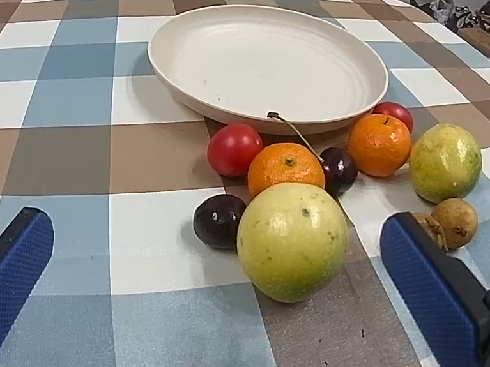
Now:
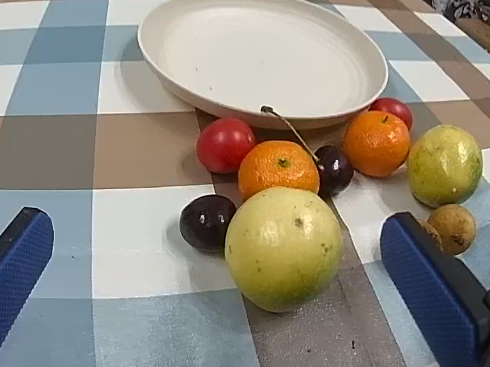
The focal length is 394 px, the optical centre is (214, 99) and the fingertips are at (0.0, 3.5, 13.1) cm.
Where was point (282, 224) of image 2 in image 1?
[289, 215]
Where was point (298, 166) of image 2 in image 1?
[303, 165]
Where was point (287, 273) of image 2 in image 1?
[296, 261]
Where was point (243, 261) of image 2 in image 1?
[254, 251]
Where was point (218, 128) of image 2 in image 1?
[227, 133]
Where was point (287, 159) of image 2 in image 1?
[293, 159]
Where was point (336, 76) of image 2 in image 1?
[338, 84]
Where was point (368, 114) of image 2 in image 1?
[370, 117]
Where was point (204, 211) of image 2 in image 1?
[216, 209]
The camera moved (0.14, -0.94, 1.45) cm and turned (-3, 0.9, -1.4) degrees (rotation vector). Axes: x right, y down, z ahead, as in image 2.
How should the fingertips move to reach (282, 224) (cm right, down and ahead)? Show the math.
In image 1: (289, 215)
Lens distortion: small
Without the rotation = (289, 215) rotated by (3, -0.9, 1.4) degrees = (279, 194)
Disparity in y = 194 - 224 = -30 px
Pixels from centre = 194 - 99 = 95 px
Depth = (focal length * move down - pixels from centre * move ahead) / disparity = (394 * (-0.94) - 95 * 1.45) / (-30) = (-370.36 - 137.75) / (-30) = -508.11 / (-30) = 16.9 cm
Right of the camera ~ 3.0 cm
Down from the camera ~ 5.7 cm
Offset = (right, down, depth) - fingertips = (3.0, 5.7, 16.9) - (0.0, 3.5, 13.1) = (3.0, 2.2, 3.8) cm
If I closed now, would that point be between the fingertips? no
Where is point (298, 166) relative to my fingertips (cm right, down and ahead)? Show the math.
In image 1: (303, 165)
Lens distortion: small
Without the rotation = (303, 165) rotated by (3, -0.9, 1.4) degrees = (295, 146)
Disparity in y = 146 - 166 = -20 px
Pixels from centre = 146 - 99 = 47 px
Depth = (focal length * move down - pixels from centre * move ahead) / disparity = (394 * (-0.94) - 47 * 1.45) / (-20) = (-370.36 - 68.15) / (-20) = -438.51 / (-20) = 21.9 cm
Right of the camera = (x - centre x) * depth / focal length = (298 - 214) * 21.9 / 394 = 4.7 cm
Down from the camera = (y - centre y) * depth / focal length = (166 - 99) * 21.9 / 394 = 3.7 cm
Offset = (right, down, depth) - fingertips = (4.7, 3.7, 21.9) - (0.0, 3.5, 13.1) = (4.7, 0.2, 8.8) cm
If I closed now, would that point be between the fingertips? no
